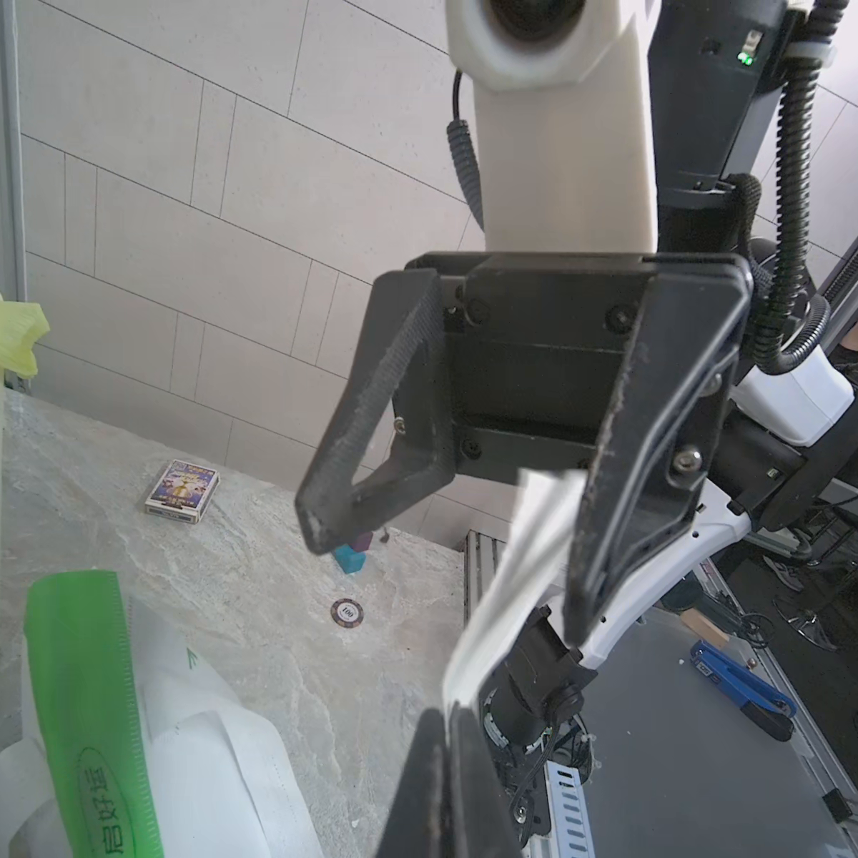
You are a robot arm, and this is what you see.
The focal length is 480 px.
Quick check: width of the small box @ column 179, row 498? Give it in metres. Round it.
0.07
